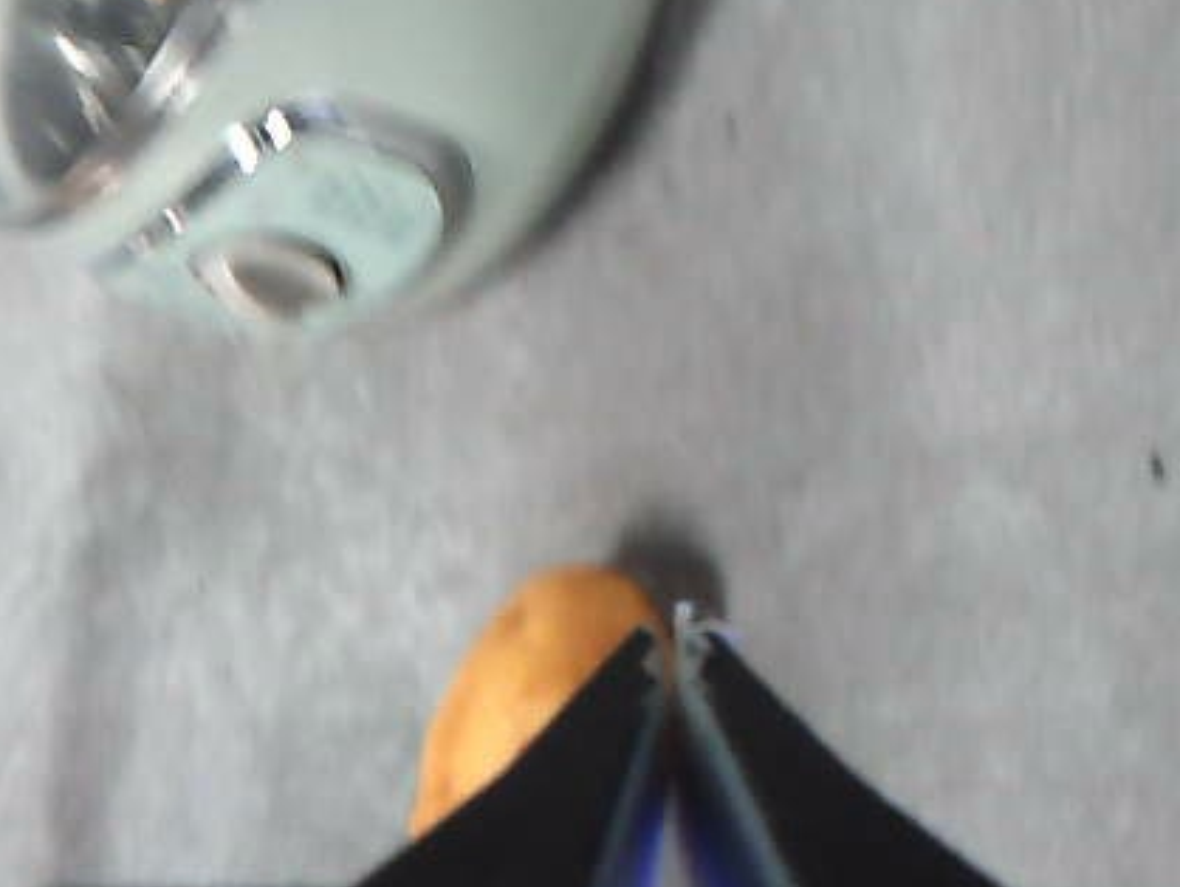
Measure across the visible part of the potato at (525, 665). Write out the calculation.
Physical size ≈ 7.7 cm
Endpoints: (419, 763), (627, 573)
Apparent size = sqrt((627 - 419)^2 + (763 - 573)^2) = 282 px
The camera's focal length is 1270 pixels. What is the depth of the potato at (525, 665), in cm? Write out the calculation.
Distance from the camera = focal length * physical size / apparent size = 1270 * 7.7 / 282 = 34.7 cm
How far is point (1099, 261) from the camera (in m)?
0.294
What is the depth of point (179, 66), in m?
0.308
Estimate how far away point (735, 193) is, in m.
0.369
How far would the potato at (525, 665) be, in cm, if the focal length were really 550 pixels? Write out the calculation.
Distance from the camera = focal length * physical size / apparent size = 550 * 7.7 / 282 = 15.0 cm
